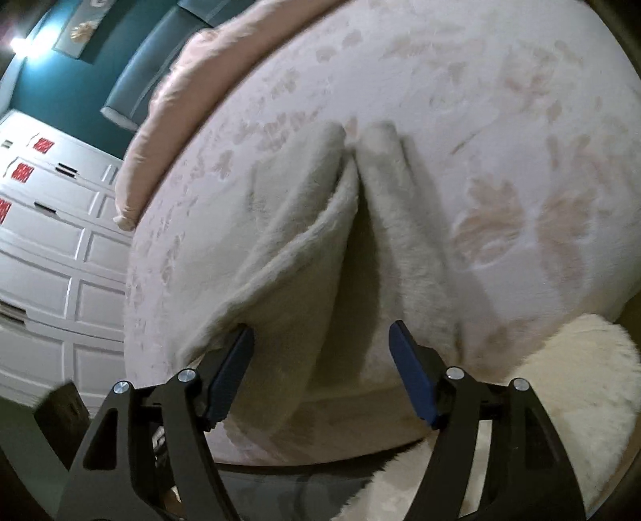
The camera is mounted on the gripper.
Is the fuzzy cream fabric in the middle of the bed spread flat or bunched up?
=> It is bunched up into loose folds.
At what distance from the camera does point <406, 188> appear? [centimeters] Number only.
=> 15.9
how far point <297, 116> from the spot seen at <304, 256>
[centimeters] Number only.
=> 28.6
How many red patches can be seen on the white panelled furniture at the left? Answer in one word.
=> Three
I'd like to know which is nearer the camera: point <297, 116> or the spot seen at <304, 256>.
=> spot seen at <304, 256>
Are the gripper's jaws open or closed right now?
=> They are open
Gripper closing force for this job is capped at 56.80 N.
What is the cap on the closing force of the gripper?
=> 56.80 N
